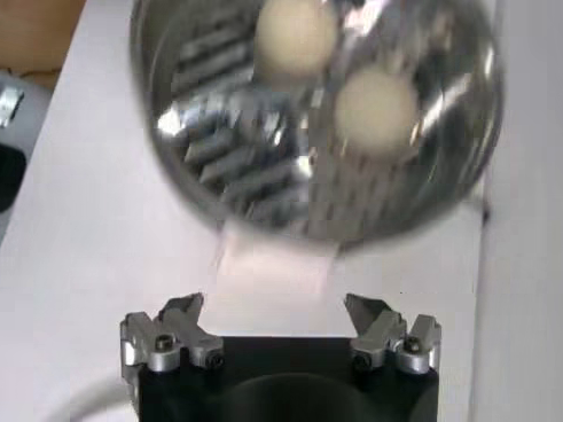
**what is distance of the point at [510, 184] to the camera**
530 millimetres

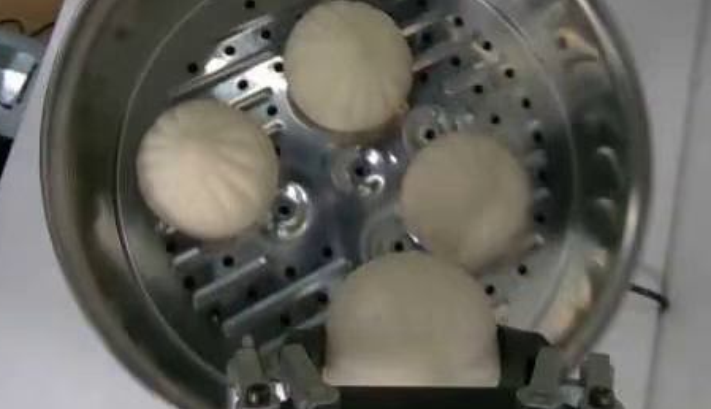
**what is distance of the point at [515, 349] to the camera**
211 millimetres

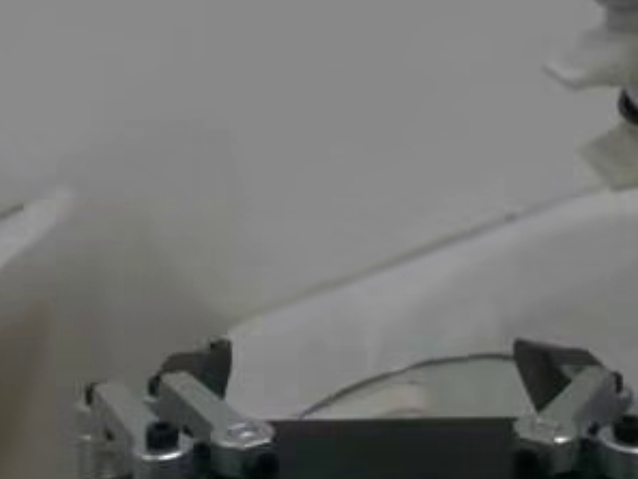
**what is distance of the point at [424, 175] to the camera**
723 millimetres

